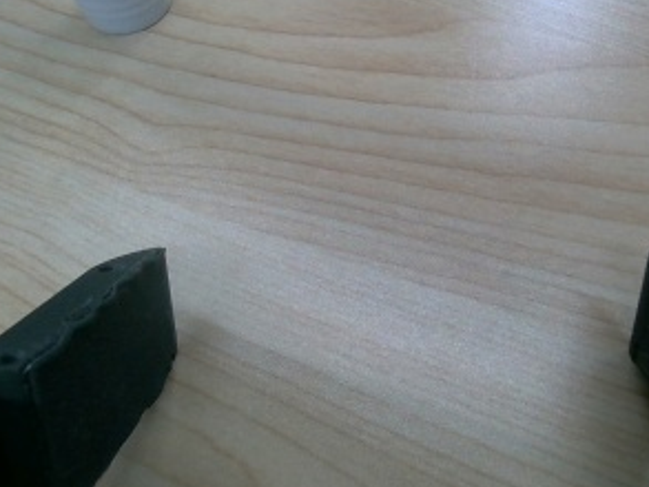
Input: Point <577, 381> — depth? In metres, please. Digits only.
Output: 0.092
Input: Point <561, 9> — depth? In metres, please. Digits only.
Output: 0.137
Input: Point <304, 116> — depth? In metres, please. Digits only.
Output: 0.125
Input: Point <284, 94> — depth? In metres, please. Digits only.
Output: 0.129
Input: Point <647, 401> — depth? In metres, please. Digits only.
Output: 0.089
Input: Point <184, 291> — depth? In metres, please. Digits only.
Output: 0.106
